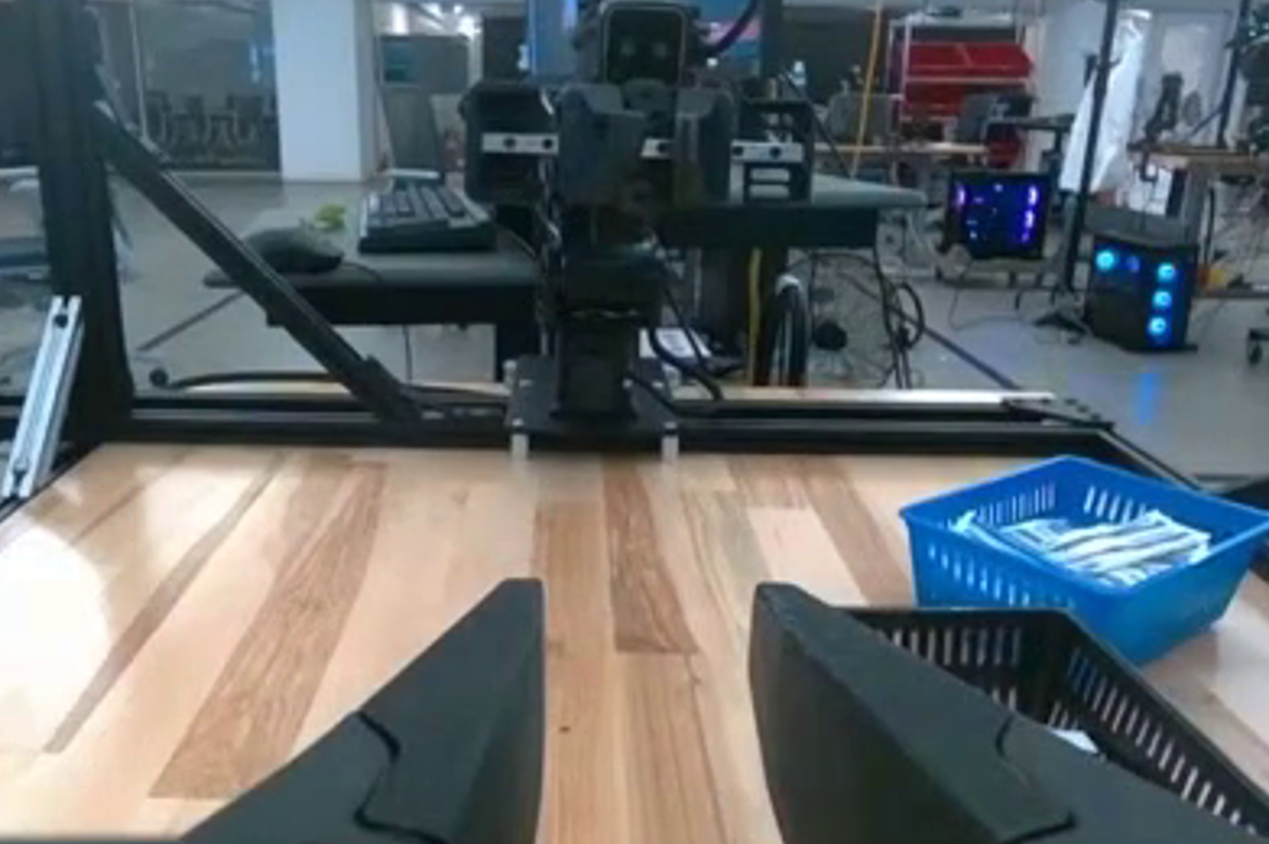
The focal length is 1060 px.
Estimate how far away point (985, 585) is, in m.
0.48
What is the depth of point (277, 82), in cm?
403.4
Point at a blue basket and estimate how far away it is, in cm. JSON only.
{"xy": [1150, 615], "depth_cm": 44.7}
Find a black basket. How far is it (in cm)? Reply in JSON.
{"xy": [1020, 654], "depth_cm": 41.7}
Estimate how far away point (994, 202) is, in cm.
406.4
